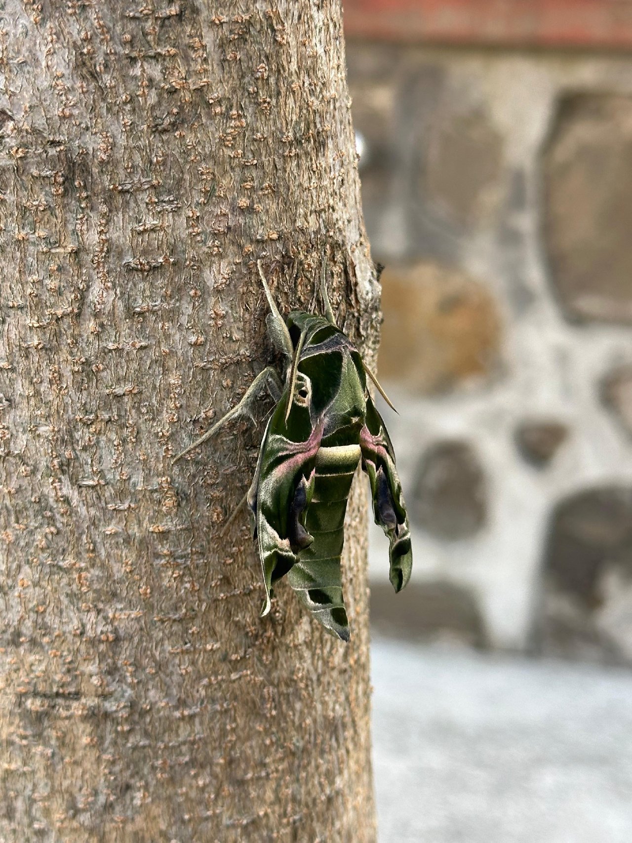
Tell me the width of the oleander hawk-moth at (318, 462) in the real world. about 3.6 cm
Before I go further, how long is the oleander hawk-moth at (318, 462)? about 6.1 cm
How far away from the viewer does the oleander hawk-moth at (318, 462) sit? about 22.3 cm
